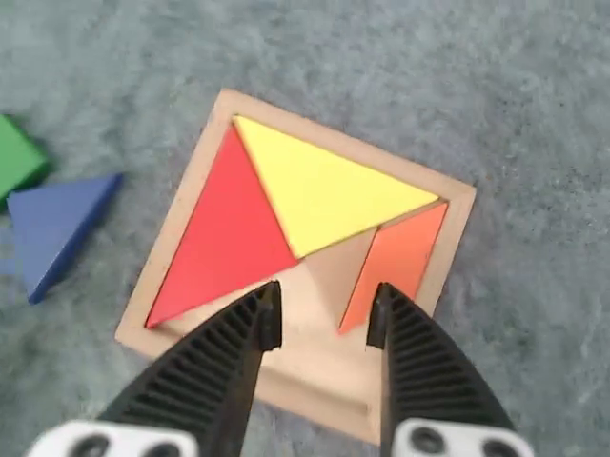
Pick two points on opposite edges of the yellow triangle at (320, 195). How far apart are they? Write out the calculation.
True span ≈ 4.9 cm
Opposite edges: (295, 257), (337, 155)
Apparent span = √((337 − 295)² + (257 − 155)²) = 110 px
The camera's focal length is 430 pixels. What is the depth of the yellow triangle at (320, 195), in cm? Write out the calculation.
Distance = focal length × true span / apparent span = 430 × 4.9 / 110 = 19.2 cm
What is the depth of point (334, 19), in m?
0.21
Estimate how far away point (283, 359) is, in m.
0.19
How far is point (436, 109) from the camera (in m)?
0.20
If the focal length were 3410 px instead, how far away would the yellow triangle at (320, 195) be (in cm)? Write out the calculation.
Distance = focal length × true span / apparent span = 3410 × 4.9 / 110 = 151.9 cm
